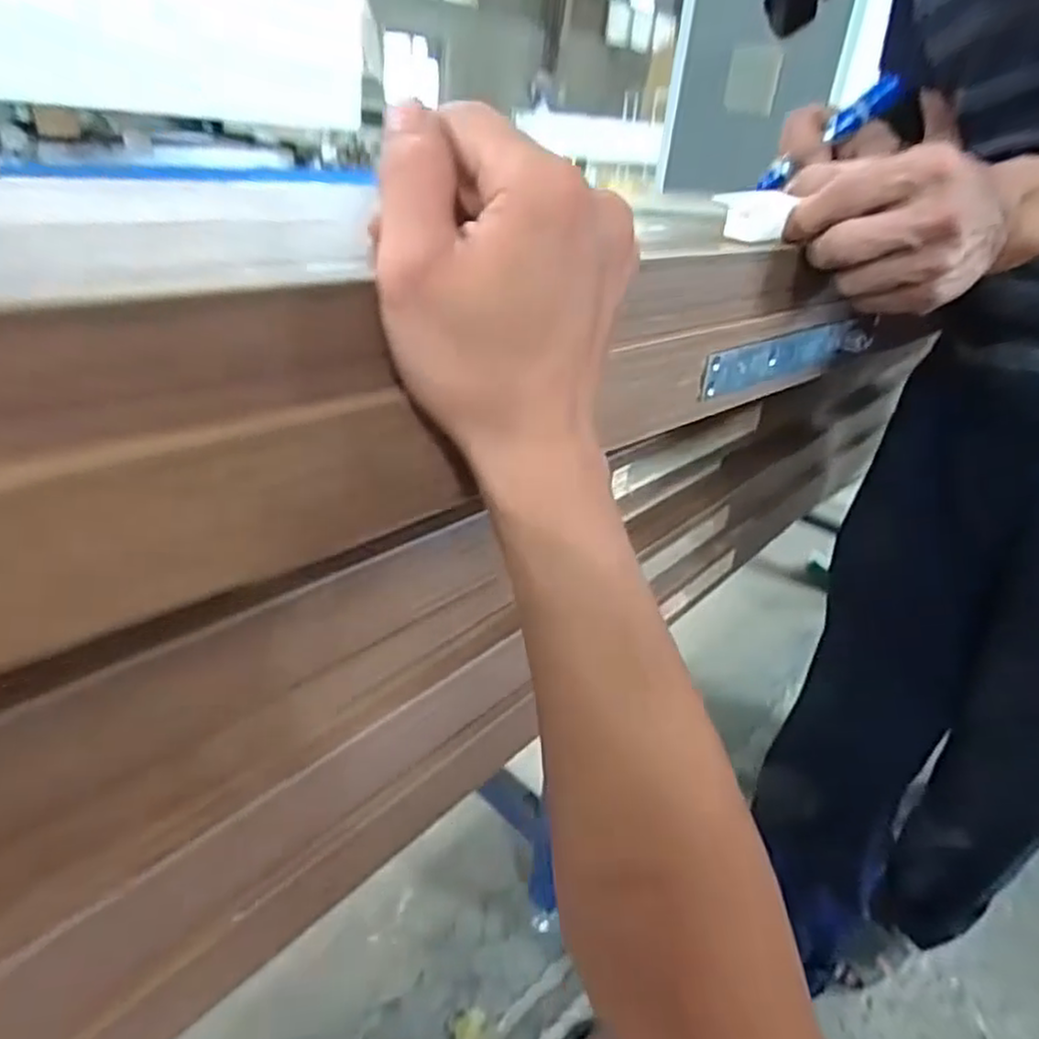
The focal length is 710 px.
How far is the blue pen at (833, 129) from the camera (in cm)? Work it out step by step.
Edges: (756, 190), (902, 81)
Real size across the line of sight ≈ 13.5 cm
Size in the image = √((902 - 756)² + (190 - 81)²) = 182 px
Depth = focal length × real size / size in the image = 710 × 13.5 / 182 = 52.7 cm
